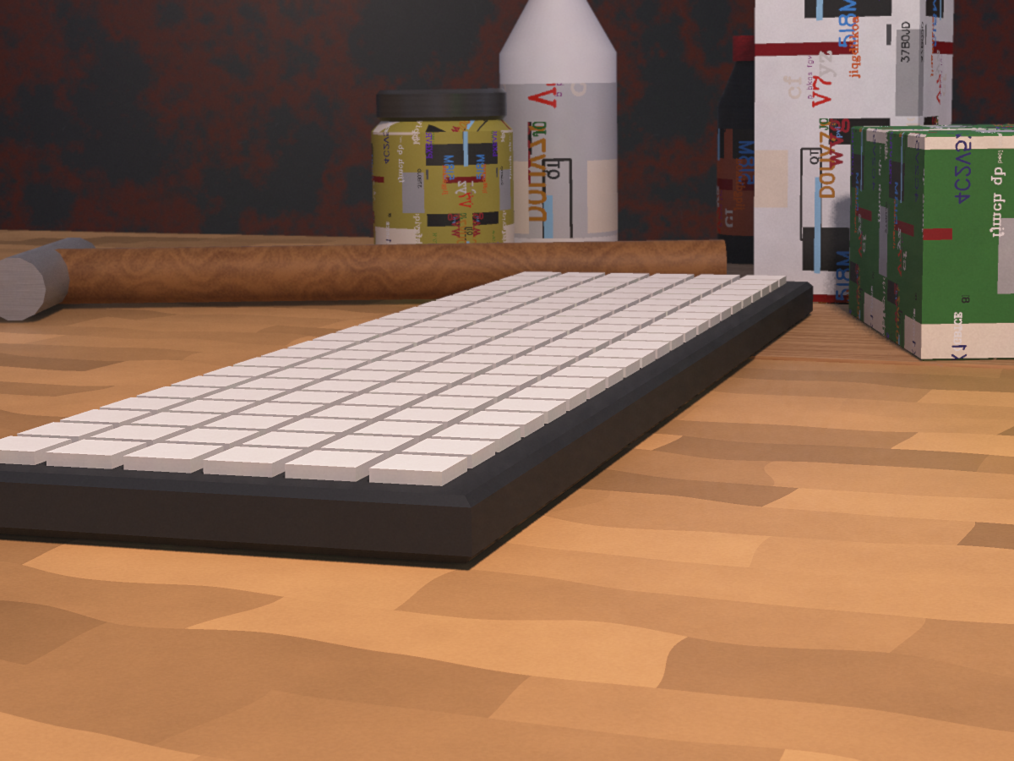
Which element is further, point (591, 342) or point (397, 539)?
point (591, 342)

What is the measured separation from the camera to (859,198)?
2.522 ft

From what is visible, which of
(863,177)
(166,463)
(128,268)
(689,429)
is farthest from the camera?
(128,268)

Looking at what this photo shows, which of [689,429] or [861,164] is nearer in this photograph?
[689,429]

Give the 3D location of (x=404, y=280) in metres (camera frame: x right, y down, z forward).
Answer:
(-0.045, -0.044, 0.857)

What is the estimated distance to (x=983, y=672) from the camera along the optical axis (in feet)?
1.042

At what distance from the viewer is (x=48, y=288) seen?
821 millimetres

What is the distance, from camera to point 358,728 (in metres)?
0.294

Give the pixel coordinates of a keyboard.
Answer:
(399, 420)

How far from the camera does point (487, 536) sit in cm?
39.6

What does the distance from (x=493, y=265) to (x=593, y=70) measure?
200 millimetres

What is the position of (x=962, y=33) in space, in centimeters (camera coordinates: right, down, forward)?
(79.3, -60.3, 337.6)

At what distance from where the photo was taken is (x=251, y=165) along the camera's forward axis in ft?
10.749

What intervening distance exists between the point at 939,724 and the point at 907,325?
0.404 metres

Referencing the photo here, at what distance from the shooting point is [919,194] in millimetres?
659

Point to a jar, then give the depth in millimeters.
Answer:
(442, 167), 923 millimeters

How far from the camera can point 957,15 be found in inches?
132.68

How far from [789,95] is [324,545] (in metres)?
0.485

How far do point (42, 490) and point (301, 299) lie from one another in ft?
1.493
